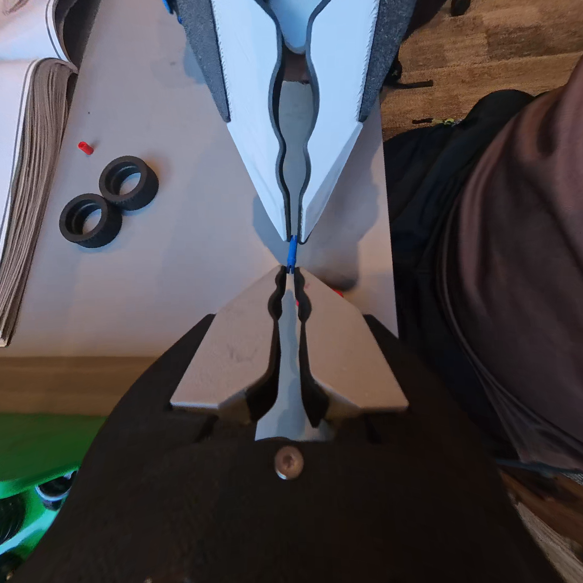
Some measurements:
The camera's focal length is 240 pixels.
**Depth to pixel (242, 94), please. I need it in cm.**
10.8

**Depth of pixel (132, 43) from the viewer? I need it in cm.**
24.3

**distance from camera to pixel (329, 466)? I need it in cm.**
4.9

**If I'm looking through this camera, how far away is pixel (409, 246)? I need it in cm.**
28.2

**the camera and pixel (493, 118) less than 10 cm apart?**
no

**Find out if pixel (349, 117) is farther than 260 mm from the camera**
no

